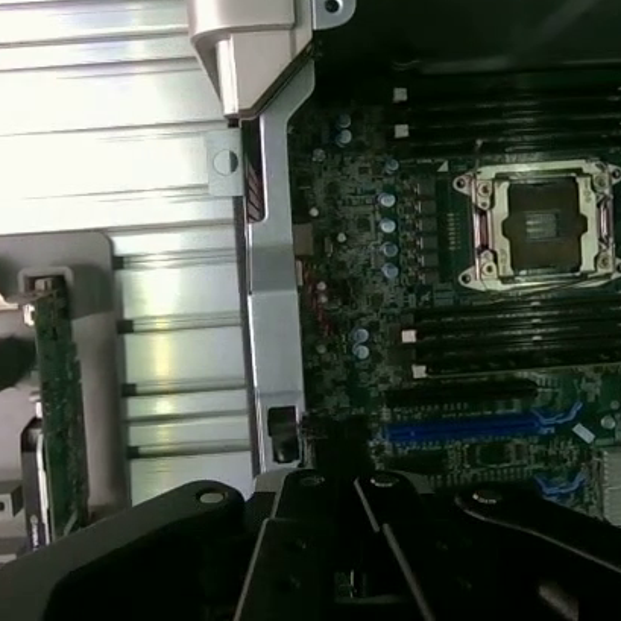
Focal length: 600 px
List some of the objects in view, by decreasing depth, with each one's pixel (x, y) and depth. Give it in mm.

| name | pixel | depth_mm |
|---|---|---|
| black plastic part | [425, 462] | 356 |
| blue plastic part | [532, 422] | 353 |
| blue plastic part | [548, 489] | 353 |
| black plastic part | [421, 394] | 352 |
| black plastic part | [35, 518] | 292 |
| black plastic part | [283, 427] | 205 |

